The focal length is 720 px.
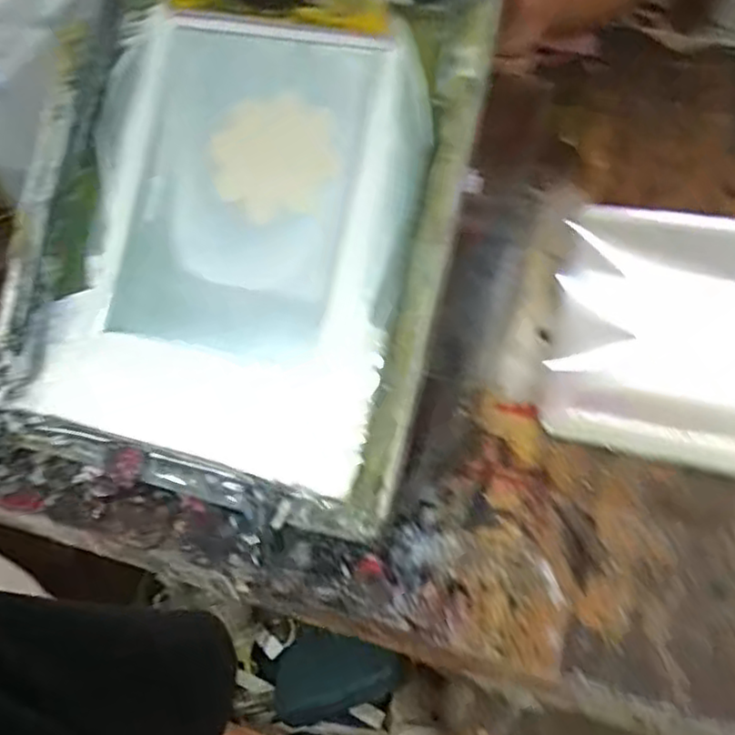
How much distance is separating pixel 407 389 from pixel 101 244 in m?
0.328

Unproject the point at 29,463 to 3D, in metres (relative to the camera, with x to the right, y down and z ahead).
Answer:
(-0.289, 0.082, 0.611)

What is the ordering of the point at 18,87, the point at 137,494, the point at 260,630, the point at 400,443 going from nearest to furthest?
the point at 400,443 < the point at 137,494 < the point at 18,87 < the point at 260,630

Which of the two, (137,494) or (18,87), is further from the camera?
(18,87)

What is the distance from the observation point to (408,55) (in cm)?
59.2

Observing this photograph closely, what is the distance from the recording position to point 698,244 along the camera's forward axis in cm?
66.9

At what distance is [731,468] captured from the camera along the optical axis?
568 millimetres

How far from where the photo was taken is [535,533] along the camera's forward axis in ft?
1.832

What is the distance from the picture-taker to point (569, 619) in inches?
20.23

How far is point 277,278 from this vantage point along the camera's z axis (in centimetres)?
61.4

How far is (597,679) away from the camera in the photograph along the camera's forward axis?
49.7 cm

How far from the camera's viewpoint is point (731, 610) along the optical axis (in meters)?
0.520

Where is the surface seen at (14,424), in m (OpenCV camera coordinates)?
(-0.293, 0.047, 0.592)

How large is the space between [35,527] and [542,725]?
0.546 m

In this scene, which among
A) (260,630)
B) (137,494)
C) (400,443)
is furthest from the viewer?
(260,630)

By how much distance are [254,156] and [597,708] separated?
50.3 centimetres

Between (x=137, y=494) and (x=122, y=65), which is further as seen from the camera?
(x=122, y=65)

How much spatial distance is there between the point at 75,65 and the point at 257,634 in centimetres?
93.8

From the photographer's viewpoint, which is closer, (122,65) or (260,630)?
(122,65)

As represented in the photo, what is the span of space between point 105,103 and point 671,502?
23.98 inches

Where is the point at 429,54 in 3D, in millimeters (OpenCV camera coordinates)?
(50, -250, 582)

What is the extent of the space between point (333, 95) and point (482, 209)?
263mm

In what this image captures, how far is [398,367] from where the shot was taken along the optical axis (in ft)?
1.727
